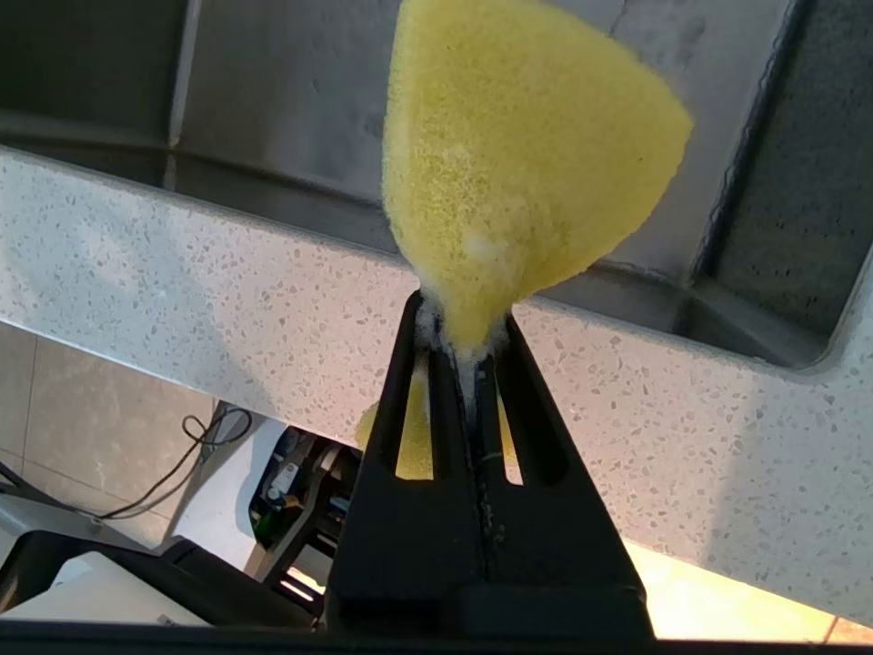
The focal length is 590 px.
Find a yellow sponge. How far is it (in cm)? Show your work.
Position in the image: (521, 156)
Edges: (389, 217), (615, 43)
Size in pixels = √((615 − 389)² + (217 − 43)²) = 285 px
Actual size ≈ 4.8 cm
Depth = focal length × actual size / size in pixels = 590 × 4.8 / 285 = 9.9 cm
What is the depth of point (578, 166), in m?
0.096
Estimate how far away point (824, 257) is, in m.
0.290
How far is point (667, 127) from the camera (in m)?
0.103
